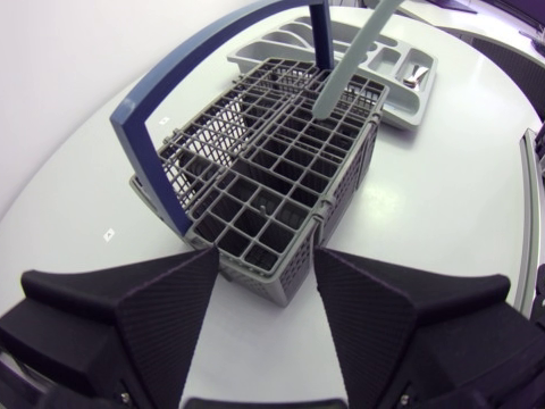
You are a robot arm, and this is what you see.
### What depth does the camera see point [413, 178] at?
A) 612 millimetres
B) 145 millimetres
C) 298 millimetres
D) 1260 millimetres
C

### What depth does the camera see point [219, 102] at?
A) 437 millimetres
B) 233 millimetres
B

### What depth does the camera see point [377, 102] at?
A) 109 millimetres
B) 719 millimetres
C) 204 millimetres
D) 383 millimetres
C

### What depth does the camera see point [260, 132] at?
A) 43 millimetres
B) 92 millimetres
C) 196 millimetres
C

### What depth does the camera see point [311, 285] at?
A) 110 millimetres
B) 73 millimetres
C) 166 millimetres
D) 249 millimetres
D

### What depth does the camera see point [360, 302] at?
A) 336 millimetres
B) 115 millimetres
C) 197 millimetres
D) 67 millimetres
D

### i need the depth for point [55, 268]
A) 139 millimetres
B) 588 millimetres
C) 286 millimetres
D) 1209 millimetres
C

